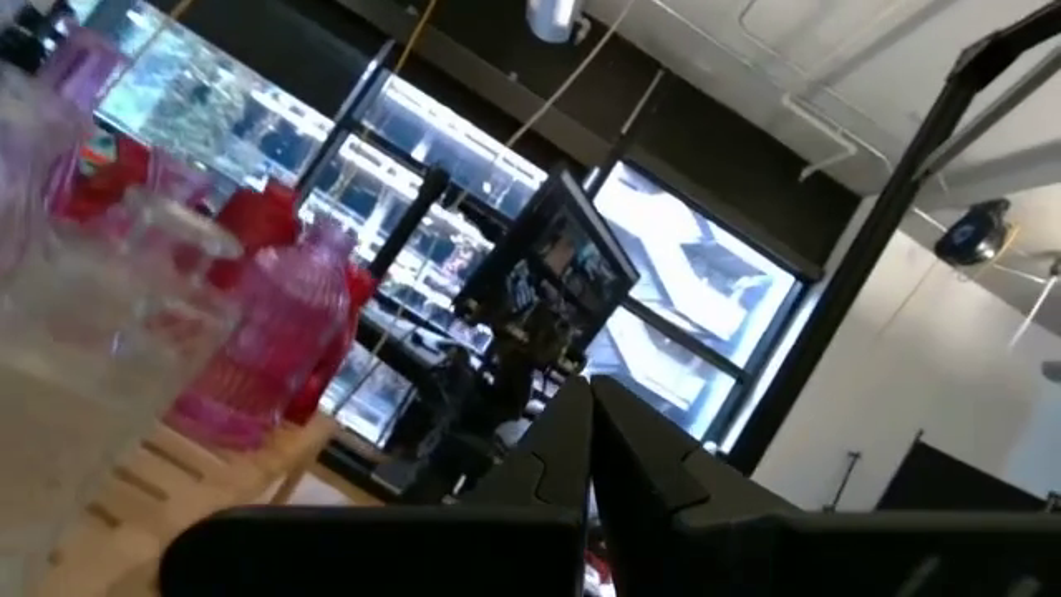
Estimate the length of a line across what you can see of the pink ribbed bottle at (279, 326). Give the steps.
Actual size: about 14.1 cm
Edges: (216, 445), (335, 223)
Apparent size = sqrt((335 - 216)^2 + (445 - 223)^2) = 252 px
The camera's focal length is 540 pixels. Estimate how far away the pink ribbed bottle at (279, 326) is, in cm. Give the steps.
Distance from the camera = focal length * actual size / apparent size = 540 * 14.1 / 252 = 30.2 cm
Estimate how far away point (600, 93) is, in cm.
356.4
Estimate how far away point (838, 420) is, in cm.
329.5
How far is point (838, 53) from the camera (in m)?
2.769
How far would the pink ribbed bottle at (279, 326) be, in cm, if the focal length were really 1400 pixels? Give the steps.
Distance from the camera = focal length * actual size / apparent size = 1400 * 14.1 / 252 = 78.3 cm
